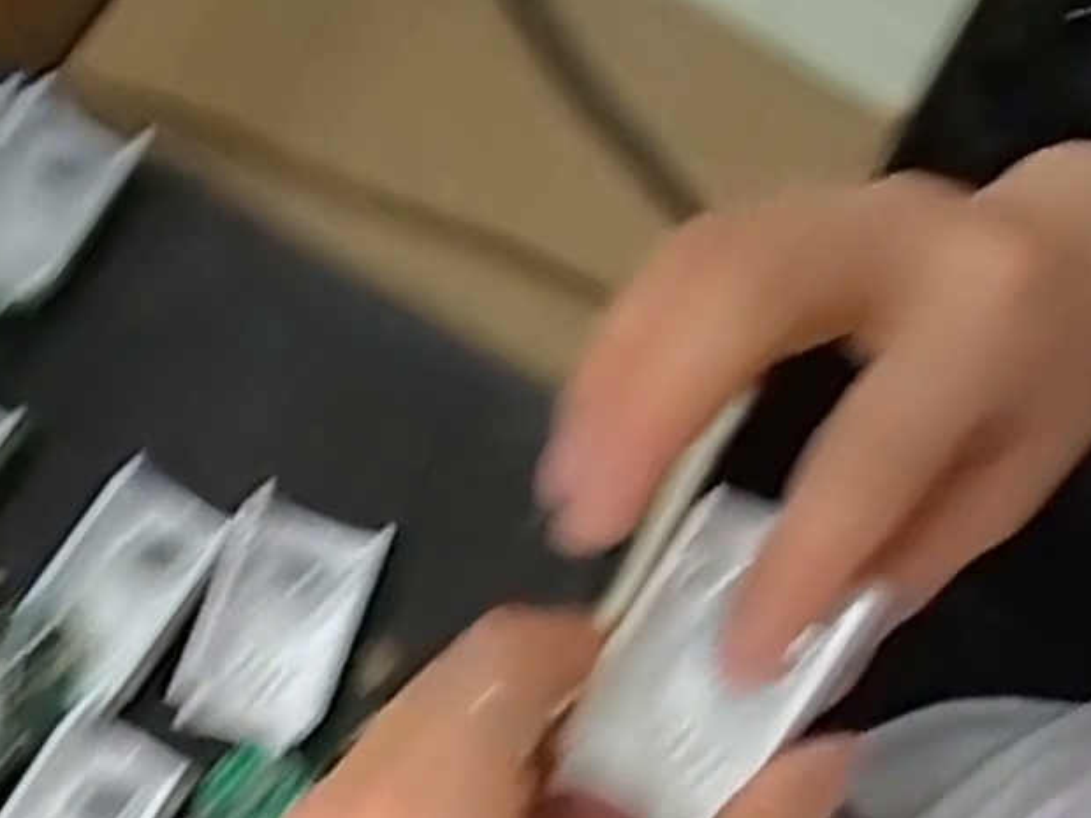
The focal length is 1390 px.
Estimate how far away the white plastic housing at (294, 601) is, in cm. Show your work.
Edges: (311, 511), (223, 743)
True span ≈ 6.2 cm
Span in pixels = sqrt((311 - 223)^2 + (743 - 511)^2) = 248 px
Depth = focal length * true span / span in pixels = 1390 * 6.2 / 248 = 34.8 cm
